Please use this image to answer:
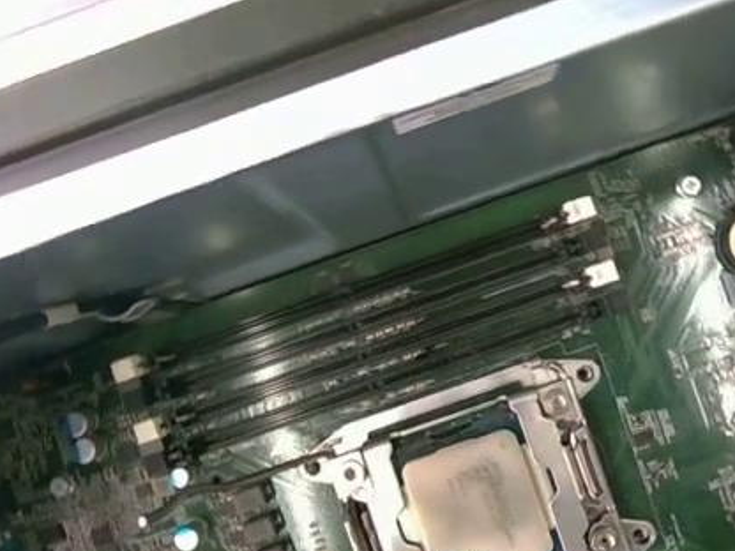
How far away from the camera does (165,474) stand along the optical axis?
0.727 ft

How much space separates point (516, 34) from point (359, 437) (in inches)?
6.57

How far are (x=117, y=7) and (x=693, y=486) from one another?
0.27 metres

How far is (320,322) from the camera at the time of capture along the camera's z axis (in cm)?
23.1

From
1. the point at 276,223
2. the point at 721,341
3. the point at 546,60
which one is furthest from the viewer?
the point at 721,341

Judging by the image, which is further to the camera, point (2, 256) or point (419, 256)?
point (419, 256)

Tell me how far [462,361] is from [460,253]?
0.04 metres

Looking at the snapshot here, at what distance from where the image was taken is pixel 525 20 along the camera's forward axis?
0.08 meters

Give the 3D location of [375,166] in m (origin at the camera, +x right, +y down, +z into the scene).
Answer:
(0.002, -0.022, 0.147)

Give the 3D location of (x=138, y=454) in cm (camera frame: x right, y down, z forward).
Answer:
(-7.5, 5.9, 23.5)

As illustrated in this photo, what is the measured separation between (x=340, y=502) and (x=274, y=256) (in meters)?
0.08

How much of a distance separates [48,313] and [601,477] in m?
0.17

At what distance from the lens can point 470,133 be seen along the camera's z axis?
145mm

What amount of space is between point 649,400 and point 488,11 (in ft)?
0.56

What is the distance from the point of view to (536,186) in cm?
22.5

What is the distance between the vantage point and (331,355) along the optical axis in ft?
0.75

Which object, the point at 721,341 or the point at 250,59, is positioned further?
the point at 721,341

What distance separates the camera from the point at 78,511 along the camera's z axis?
0.778 ft

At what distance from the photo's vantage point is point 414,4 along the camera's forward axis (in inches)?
3.23

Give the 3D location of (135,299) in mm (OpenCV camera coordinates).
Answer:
(-68, 7, 213)

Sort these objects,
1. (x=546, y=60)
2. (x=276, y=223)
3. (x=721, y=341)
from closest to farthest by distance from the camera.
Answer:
(x=546, y=60), (x=276, y=223), (x=721, y=341)

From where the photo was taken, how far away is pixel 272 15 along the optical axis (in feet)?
0.27
